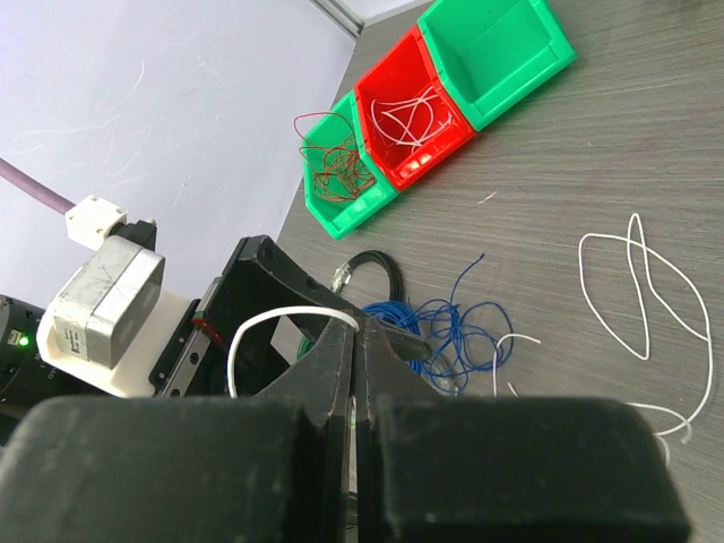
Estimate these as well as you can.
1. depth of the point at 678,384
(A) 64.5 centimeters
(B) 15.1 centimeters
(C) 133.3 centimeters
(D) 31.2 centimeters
D
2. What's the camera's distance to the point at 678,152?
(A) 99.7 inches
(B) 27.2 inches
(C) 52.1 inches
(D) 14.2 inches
D
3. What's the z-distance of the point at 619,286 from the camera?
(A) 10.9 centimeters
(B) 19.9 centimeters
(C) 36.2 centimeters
C
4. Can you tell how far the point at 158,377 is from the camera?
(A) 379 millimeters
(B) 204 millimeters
B
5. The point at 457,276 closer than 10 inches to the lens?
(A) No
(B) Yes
A
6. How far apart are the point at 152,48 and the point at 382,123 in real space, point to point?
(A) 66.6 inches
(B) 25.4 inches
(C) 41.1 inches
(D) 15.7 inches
D
